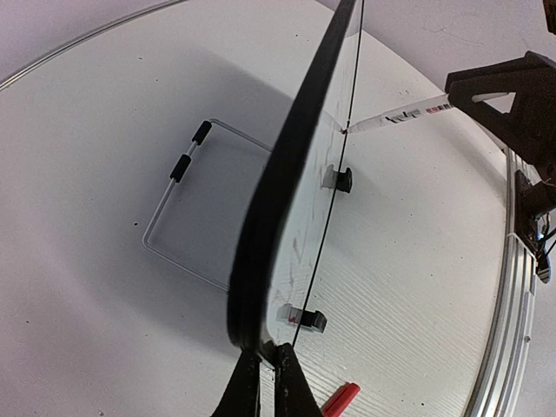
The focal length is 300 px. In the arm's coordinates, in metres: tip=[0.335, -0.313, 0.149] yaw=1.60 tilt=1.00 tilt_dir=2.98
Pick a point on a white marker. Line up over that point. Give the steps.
White marker: pixel (431, 106)
Where the gripper would land: (219, 355)
Error right in the picture ≈ 0.107 m
Error up in the picture ≈ 0.142 m
Picture right, in the arm's axes = (cos(yaw), sin(yaw)) = (cos(1.60), sin(1.60)) = (-0.029, 1.000)
Picture up, in the arm's axes = (-sin(yaw), cos(yaw)) = (-1.000, -0.029)
Move = error right * picture right + error up * picture up = 0.107 * (-0.029, 1.000) + 0.142 * (-1.000, -0.029) = (-0.145, 0.103) m
Target = tip + move = (0.335, -0.313) + (-0.145, 0.103) = (0.190, -0.210) m
Distance to move = sqrt((-0.145)^2 + 0.103^2) = 0.178 m
Lined up before the move (within 0.02 m)? 0.178 >= 0.02, so no
